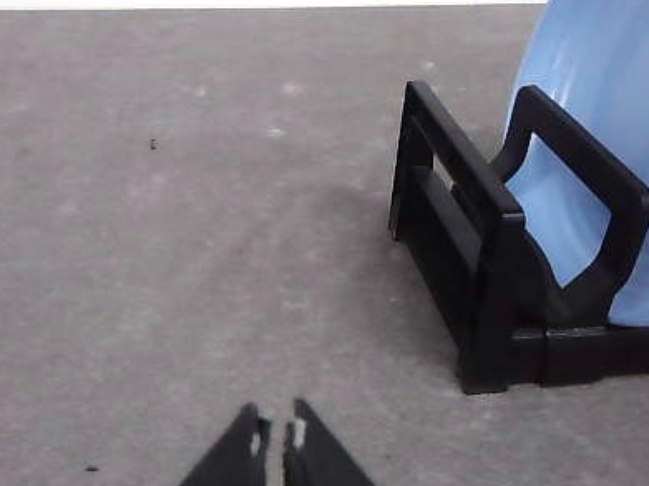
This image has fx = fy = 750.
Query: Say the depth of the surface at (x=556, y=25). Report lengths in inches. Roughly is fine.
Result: 15 in
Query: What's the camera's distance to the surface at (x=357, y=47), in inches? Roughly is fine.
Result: 24 in
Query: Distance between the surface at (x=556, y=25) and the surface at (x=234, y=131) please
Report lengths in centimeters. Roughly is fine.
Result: 20 cm
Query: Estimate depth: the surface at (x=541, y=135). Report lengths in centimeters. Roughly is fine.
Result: 33 cm
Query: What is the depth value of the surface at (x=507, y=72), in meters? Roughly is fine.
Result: 0.58 m
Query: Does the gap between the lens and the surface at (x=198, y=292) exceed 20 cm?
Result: yes
